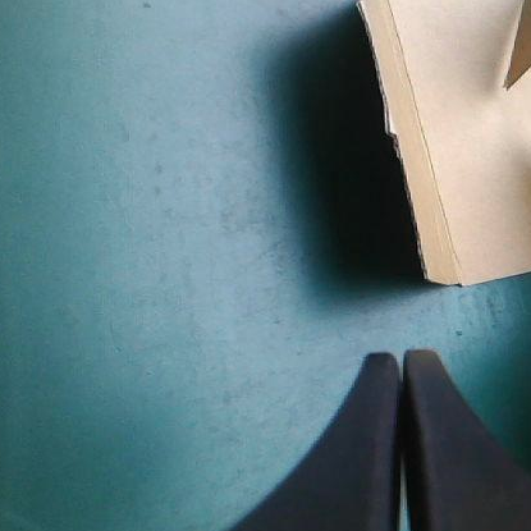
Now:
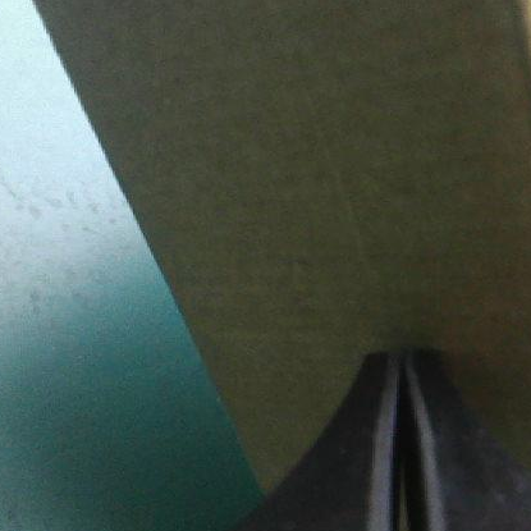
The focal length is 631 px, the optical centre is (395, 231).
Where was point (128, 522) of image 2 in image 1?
out of view
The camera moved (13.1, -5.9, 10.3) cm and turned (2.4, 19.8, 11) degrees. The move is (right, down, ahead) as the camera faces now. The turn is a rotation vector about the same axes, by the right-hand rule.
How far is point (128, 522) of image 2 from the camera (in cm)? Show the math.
Same point in image 1: out of view, so can't triangulate
Depth ≈ 29.9 cm
